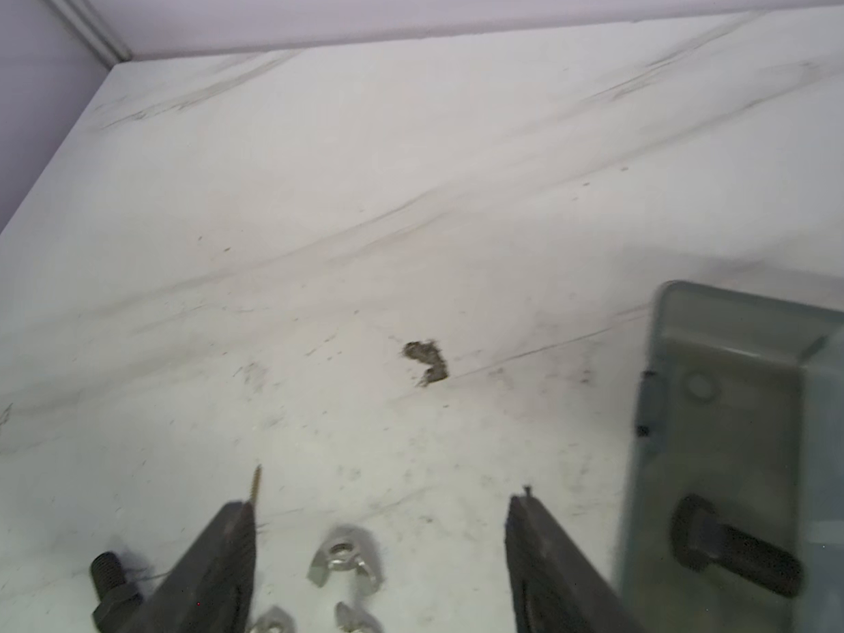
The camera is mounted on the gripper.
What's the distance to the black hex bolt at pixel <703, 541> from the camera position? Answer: Roughly 7.0 in from the viewpoint.
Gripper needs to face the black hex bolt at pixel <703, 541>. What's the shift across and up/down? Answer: You'd go 5.1 in to the right and 3.3 in down.
